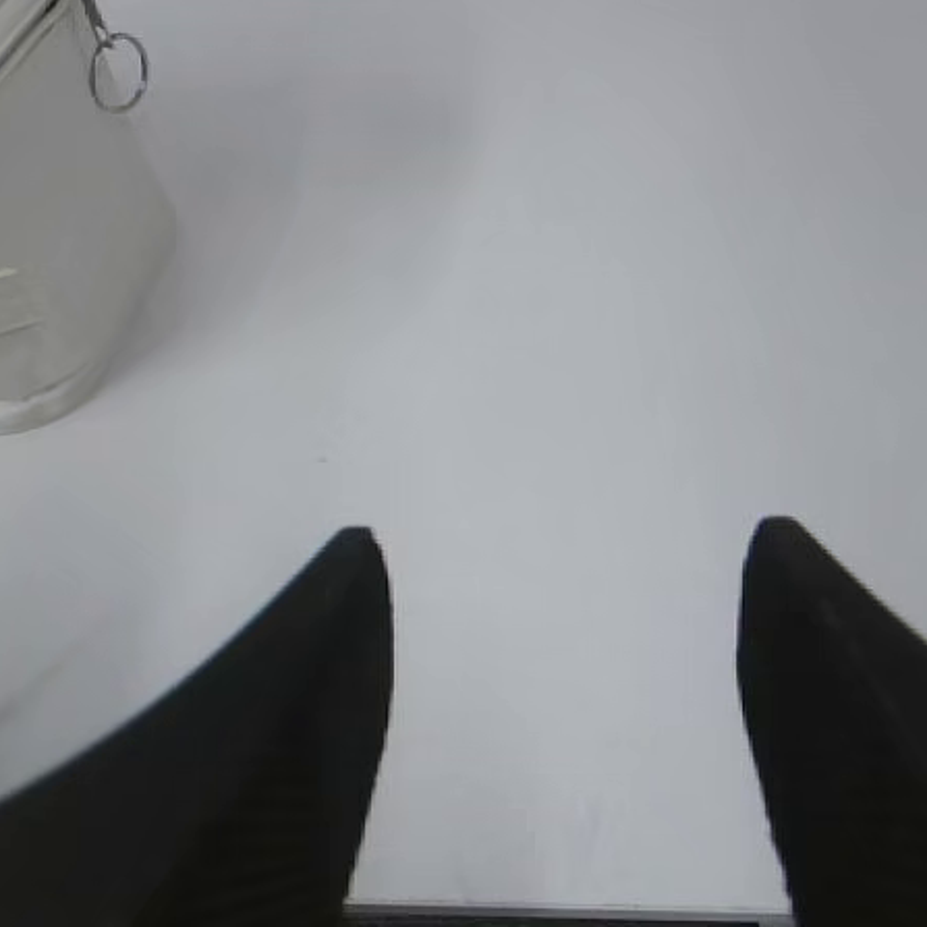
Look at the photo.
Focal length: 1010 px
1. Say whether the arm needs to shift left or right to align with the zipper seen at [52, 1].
It's left for the zipper seen at [52, 1].
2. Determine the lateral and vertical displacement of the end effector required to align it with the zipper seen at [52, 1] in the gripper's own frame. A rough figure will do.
Move the gripper 17 centimeters to the left and 5 centimeters up.
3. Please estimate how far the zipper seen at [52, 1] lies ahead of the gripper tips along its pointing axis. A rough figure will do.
It's 27 centimeters.
